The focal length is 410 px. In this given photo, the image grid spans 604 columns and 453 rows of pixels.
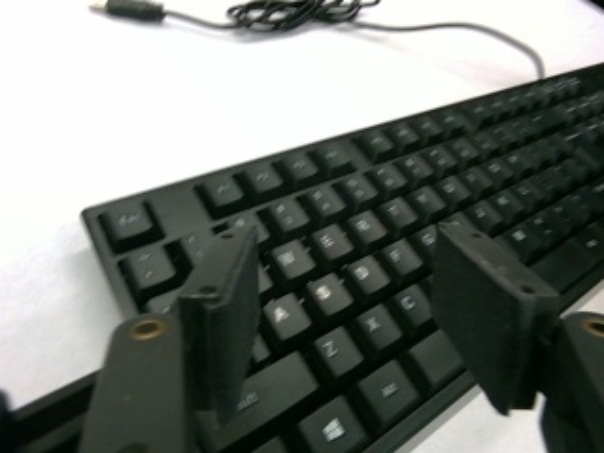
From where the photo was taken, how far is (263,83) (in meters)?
0.26

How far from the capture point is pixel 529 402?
73 millimetres

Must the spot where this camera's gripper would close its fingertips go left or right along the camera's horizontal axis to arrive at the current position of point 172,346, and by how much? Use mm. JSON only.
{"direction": "left", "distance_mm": 33}

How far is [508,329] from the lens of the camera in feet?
0.23

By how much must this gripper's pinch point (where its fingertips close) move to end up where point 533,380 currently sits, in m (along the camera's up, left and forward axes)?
(-0.020, -0.028, -0.042)

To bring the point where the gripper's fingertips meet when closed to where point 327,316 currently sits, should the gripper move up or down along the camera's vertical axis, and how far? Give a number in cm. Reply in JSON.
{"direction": "down", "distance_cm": 2.5}

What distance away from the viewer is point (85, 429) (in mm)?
47

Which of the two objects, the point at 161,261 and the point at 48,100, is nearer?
the point at 161,261

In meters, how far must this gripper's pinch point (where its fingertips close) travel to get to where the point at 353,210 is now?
0.07

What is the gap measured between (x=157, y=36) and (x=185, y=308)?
0.818 feet

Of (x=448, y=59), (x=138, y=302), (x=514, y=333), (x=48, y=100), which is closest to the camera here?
(x=514, y=333)

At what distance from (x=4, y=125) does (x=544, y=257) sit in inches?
10.42

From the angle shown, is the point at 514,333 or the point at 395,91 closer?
the point at 514,333

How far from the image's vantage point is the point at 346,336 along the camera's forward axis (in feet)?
0.47

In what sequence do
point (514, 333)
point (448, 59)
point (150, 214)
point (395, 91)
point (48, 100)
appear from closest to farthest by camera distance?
point (514, 333)
point (150, 214)
point (48, 100)
point (395, 91)
point (448, 59)

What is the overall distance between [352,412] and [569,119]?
0.25 m

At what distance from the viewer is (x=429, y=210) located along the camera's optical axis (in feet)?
0.61

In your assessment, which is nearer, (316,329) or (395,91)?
(316,329)

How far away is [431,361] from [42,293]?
0.14m

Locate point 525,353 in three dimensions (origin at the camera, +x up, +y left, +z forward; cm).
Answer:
(-2.2, -3.9, 7.0)

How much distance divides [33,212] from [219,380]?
141mm

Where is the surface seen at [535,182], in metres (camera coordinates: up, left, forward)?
(0.024, -0.127, 0.218)

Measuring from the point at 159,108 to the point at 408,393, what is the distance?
0.19m

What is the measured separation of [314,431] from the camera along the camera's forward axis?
4.88 inches

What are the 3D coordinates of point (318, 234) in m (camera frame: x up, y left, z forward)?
(-0.003, -0.007, 0.166)

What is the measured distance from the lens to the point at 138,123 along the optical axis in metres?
0.21

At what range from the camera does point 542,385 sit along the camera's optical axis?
0.229ft
